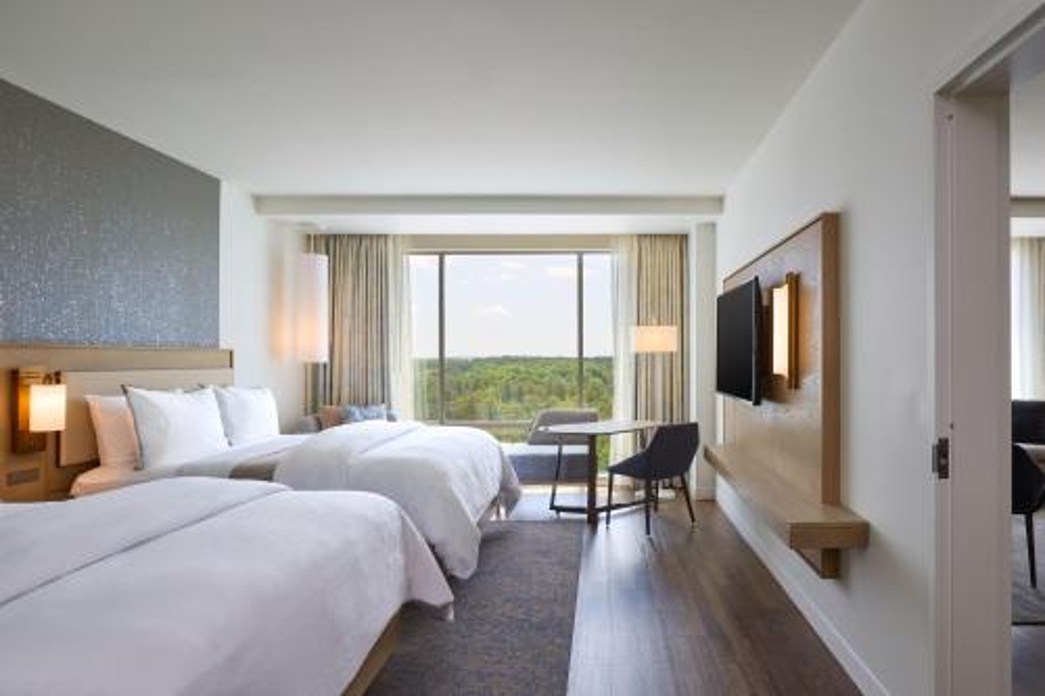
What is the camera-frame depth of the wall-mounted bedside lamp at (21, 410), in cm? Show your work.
Edges: (37, 367), (36, 452)
True size across the line of sight ≈ 40.0 cm
Size in pixels = √((37 - 36)² + (452 - 367)²) = 85 px
Focal length ≈ 680 px
Distance from the camera = focal length × true size / size in pixels = 680 × 40.0 / 85 = 320.0 cm
